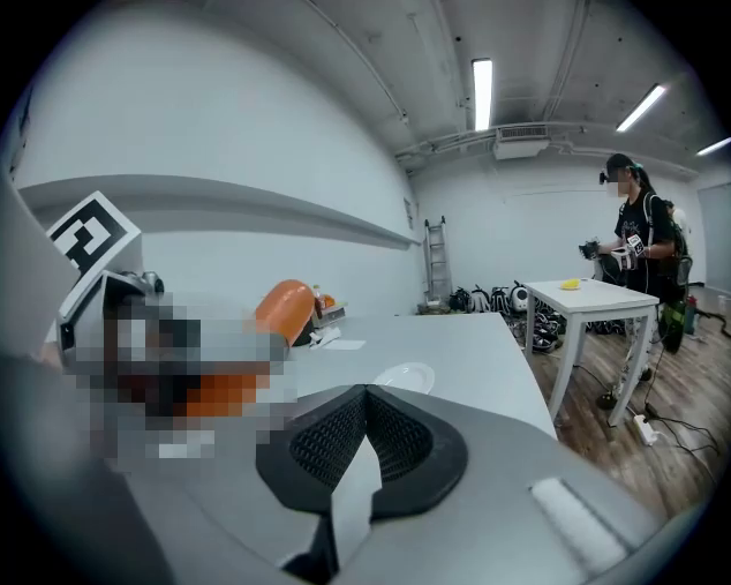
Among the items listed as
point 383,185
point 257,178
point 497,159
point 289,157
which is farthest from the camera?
point 497,159

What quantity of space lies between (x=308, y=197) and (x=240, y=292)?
633mm

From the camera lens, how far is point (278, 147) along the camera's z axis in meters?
0.740

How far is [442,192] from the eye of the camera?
2.978 meters

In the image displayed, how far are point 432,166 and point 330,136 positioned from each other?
2791 millimetres

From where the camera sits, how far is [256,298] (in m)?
0.769

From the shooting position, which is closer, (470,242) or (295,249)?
(295,249)

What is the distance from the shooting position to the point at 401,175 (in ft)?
8.871

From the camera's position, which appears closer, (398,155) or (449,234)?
(398,155)

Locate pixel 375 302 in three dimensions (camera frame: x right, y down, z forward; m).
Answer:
(0.097, 0.104, 1.727)

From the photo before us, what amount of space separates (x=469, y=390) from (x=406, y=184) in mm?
3484

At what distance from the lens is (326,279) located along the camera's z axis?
1.199 metres

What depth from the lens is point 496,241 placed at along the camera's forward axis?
2613 mm

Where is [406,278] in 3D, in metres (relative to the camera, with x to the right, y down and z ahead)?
(0.616, -0.209, 2.579)

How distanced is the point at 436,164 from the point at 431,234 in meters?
1.496

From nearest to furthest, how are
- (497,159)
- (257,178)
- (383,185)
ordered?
(257,178)
(383,185)
(497,159)

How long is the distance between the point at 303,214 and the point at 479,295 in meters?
2.632

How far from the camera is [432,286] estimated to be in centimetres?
323.8

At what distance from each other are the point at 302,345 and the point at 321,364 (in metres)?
0.232

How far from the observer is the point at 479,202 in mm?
2671

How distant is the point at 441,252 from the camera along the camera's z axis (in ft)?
10.263

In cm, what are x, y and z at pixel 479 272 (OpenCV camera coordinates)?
(205.9, -36.2, 283.0)

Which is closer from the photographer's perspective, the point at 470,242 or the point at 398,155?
the point at 398,155
